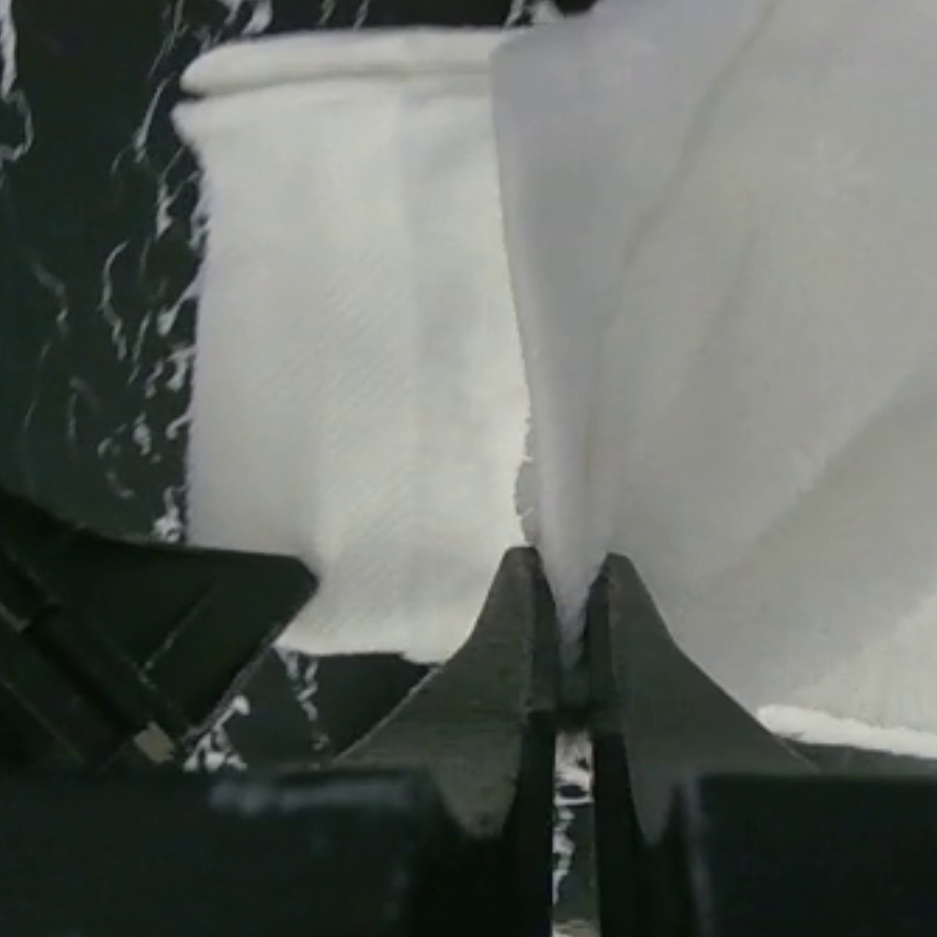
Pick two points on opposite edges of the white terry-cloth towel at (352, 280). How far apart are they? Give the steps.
True size: about 19.6 cm
Opposite edges: (345, 33), (363, 650)
Apparent size = sqrt((363 - 345)^2 + (650 - 33)^2) = 617 px
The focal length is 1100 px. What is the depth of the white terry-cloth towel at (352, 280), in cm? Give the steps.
Depth = focal length * true size / apparent size = 1100 * 19.6 / 617 = 34.9 cm
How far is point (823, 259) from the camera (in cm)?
27.9
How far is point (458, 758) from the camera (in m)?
0.08
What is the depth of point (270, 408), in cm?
36.6
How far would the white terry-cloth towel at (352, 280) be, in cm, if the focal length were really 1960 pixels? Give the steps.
Depth = focal length * true size / apparent size = 1960 * 19.6 / 617 = 62.3 cm
